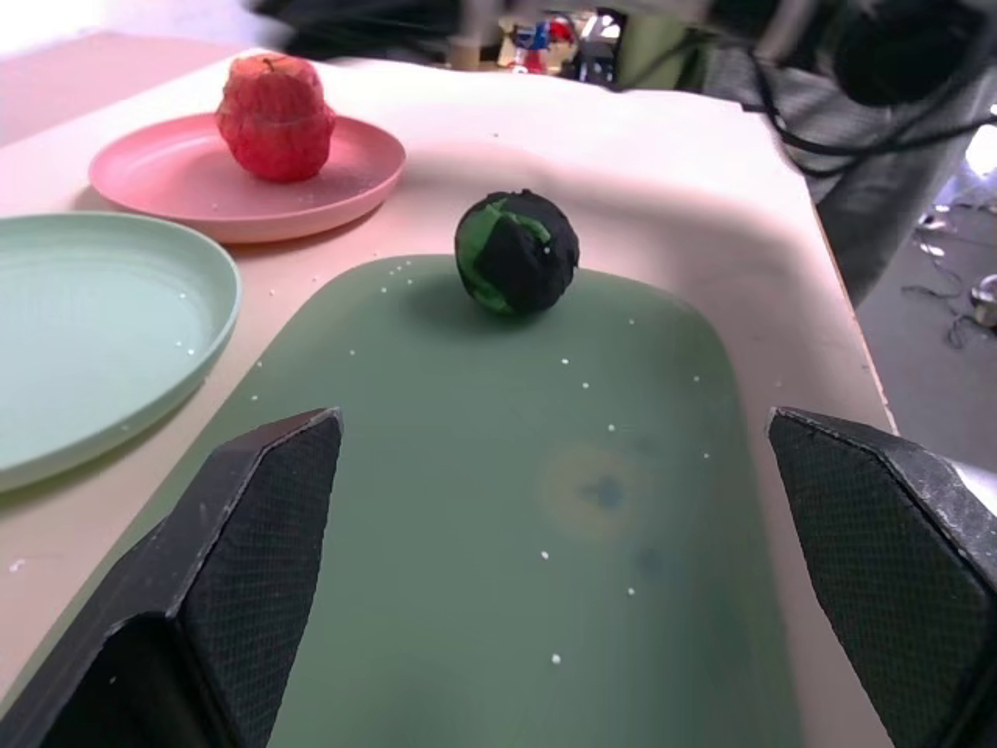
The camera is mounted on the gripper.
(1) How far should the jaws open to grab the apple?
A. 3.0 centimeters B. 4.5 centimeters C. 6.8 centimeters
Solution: C.
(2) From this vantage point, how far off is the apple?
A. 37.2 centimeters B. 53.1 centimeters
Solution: A.
